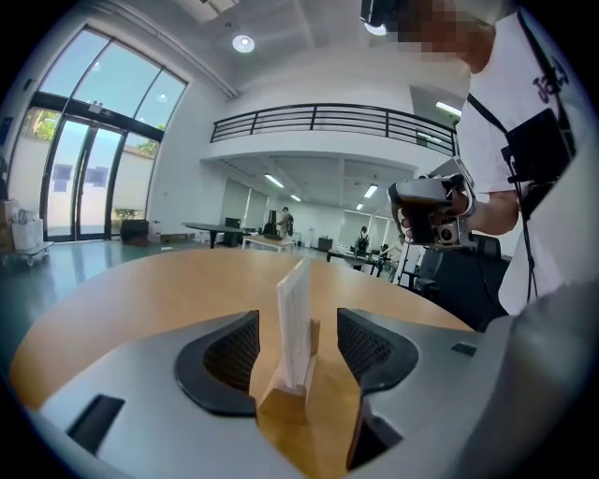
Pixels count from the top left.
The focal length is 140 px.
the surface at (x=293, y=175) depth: 4.37 m
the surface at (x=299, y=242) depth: 5.75 m
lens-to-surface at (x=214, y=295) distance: 0.27 m
